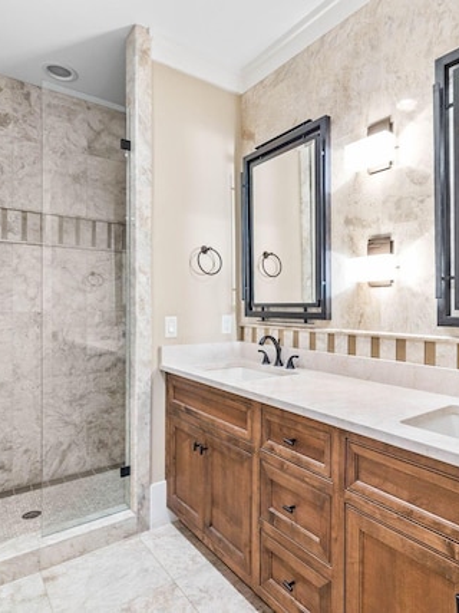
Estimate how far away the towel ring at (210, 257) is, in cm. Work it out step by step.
Endpoints: (209, 245), (209, 276)
Physical size ≈ 18.9 cm
Size in pixels = 276 - 245 = 31 px
Focal length ≈ 420 px
Distance from the camera = focal length * physical size / size in pixels = 420 * 18.9 / 31 = 256.1 cm
